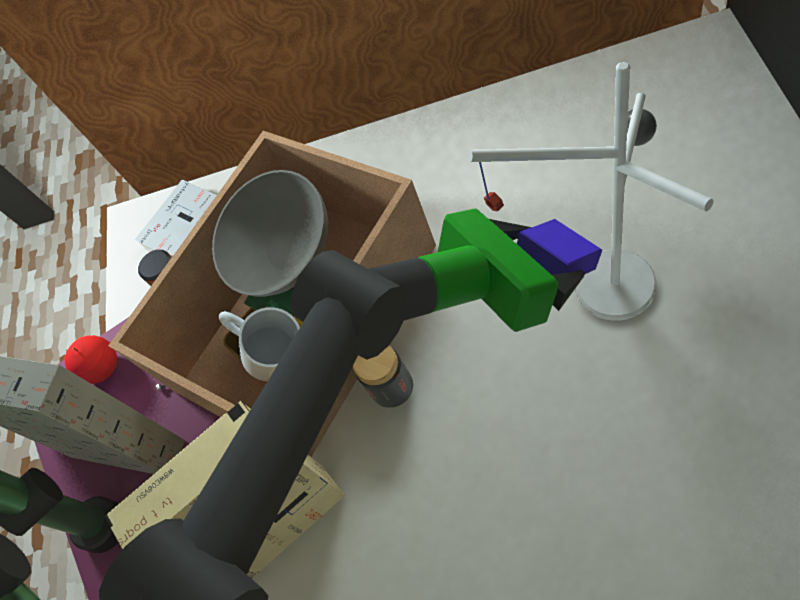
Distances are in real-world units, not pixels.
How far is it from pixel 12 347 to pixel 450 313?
1578 mm

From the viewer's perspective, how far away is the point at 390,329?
0.609 meters

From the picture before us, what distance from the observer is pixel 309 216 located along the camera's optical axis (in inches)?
40.46

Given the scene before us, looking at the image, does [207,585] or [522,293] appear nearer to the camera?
[207,585]

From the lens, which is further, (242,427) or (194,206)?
(194,206)

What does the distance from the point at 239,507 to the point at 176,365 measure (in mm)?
684

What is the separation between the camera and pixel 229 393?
3.588 ft

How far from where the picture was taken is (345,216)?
3.900ft

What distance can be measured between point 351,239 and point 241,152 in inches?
16.86

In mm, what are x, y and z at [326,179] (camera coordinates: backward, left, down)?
(-1100, 110, -180)

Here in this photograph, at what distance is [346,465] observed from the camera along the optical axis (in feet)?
3.296

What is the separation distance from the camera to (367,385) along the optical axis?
0.961m

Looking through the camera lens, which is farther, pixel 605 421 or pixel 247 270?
pixel 247 270

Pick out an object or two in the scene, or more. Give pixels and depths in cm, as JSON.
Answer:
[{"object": "block", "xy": [559, 248], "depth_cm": 69.4}, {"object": "bowl", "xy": [269, 233], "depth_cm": 105.2}]

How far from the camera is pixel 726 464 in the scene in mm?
891

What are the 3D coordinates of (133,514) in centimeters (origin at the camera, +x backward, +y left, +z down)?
(-74.7, 27.1, 21.8)

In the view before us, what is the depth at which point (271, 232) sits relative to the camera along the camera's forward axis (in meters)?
1.052

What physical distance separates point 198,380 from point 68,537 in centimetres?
28.2
